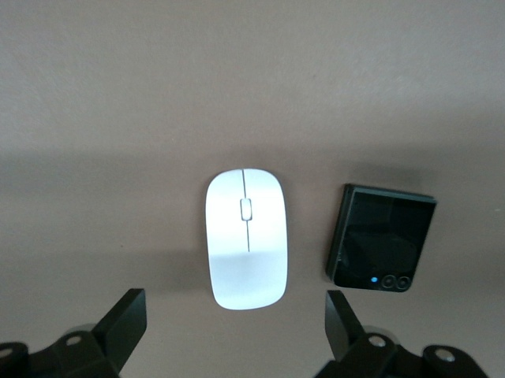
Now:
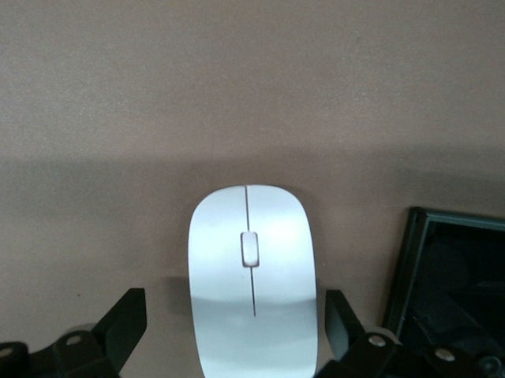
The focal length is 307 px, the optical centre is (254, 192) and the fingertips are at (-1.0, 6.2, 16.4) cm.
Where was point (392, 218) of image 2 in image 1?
[334, 191]
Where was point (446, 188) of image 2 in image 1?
[367, 172]
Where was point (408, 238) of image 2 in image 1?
[343, 204]
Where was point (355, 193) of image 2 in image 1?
[311, 175]
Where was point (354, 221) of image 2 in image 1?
[310, 193]
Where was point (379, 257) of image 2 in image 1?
[325, 217]
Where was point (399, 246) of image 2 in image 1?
[338, 209]
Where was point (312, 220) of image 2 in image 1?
[284, 192]
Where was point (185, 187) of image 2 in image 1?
[200, 170]
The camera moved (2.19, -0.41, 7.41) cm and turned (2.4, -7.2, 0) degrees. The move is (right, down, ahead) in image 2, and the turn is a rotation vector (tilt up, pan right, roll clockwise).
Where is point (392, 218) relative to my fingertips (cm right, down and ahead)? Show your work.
Match in image 1: (334, 191)
Lens distortion: small
Without the rotation = (334, 191) rotated by (-2.4, 7.2, 0) degrees = (377, 204)
Shift in x = 377 - 392 = -15 px
Pixels from centre = 377 - 254 = 123 px
Depth = (focal length × move right - pixels from centre × move ahead) / shift = (307 × 2.19 - 123 × 7.41) / (-15) = (672.33 - 911.43) / (-15) = -239.1 / (-15) = 15.9 cm
Right of the camera = (x - centre x) × depth / focal length = (392 - 254) × 15.9 / 307 = 7.1 cm
Down from the camera = (y - centre y) × depth / focal length = (218 - 192) × 15.9 / 307 = 1.3 cm
Offset = (right, down, depth) - fingertips = (7.1, 1.3, 15.9) - (-1.0, 6.2, 16.4) = (8.1, -4.9, -0.5) cm
If I closed now, would that point be between the fingertips? no
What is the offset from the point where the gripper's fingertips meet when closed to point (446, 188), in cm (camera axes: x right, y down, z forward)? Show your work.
Match in image 1: (367, 172)
Lens distortion: small
Without the rotation = (367, 172) rotated by (-2.4, 7.2, 0) degrees = (413, 184)
Shift in x = 413 - 446 = -33 px
Pixels from centre = 413 - 254 = 159 px
Depth = (focal length × move right - pixels from centre × move ahead) / shift = (307 × 2.19 - 159 × 7.41) / (-33) = (672.33 - 1178.19) / (-33) = -505.86 / (-33) = 15.3 cm
Right of the camera = (x - centre x) × depth / focal length = (446 - 254) × 15.3 / 307 = 9.6 cm
Down from the camera = (y - centre y) × depth / focal length = (188 - 192) × 15.3 / 307 = -0.2 cm
Offset = (right, down, depth) - fingertips = (9.6, -0.2, 15.3) - (-1.0, 6.2, 16.4) = (10.6, -6.4, -1.1) cm
If I closed now, would that point be between the fingertips? no
